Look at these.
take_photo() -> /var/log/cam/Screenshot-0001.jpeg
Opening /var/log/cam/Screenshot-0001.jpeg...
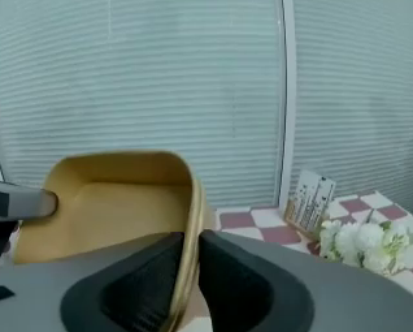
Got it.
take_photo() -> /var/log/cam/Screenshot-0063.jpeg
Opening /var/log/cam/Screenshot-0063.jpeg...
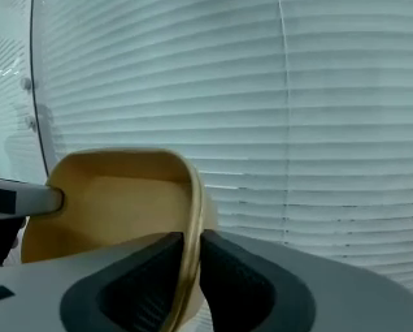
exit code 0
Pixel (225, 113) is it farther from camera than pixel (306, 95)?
Yes

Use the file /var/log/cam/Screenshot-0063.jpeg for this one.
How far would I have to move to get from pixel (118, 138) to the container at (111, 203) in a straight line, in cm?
About 20 cm

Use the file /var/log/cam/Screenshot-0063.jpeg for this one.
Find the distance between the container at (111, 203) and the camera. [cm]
About 16 cm

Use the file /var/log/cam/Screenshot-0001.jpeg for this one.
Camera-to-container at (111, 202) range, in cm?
About 16 cm

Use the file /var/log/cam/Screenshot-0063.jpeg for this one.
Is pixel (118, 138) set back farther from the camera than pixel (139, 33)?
Yes

